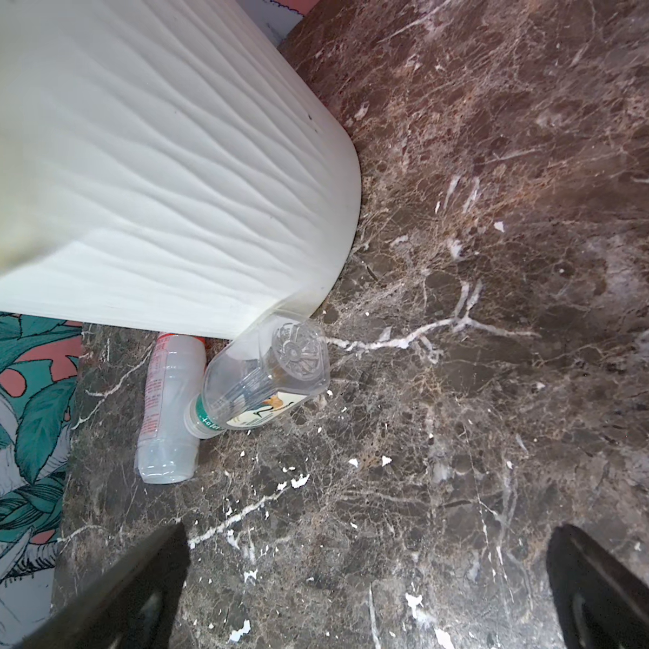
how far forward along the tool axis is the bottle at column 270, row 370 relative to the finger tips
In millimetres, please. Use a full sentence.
The fingertips would draw even with the bottle at column 270, row 370 after a forward move of 149 mm.
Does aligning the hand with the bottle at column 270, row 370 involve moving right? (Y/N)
N
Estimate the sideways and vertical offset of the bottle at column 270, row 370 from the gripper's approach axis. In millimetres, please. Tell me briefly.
Go 66 mm to the left and 45 mm down.
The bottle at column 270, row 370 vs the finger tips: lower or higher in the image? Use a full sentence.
In the image, the bottle at column 270, row 370 appears higher than the finger tips.
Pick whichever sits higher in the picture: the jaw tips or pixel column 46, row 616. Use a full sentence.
In the picture, the jaw tips appear higher than pixel column 46, row 616.
